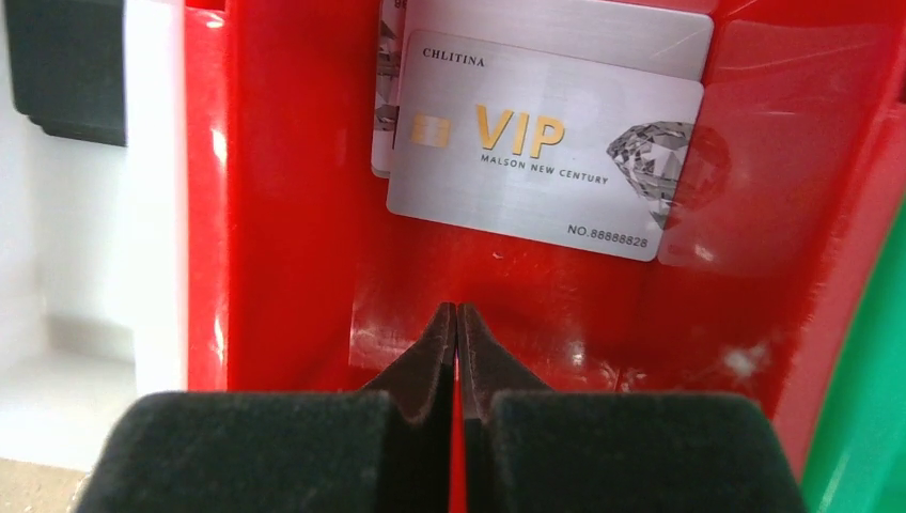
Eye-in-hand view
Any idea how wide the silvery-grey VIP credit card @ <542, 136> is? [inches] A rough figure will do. Roughly 2 inches.
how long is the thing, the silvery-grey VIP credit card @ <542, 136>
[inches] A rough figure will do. Roughly 3 inches.
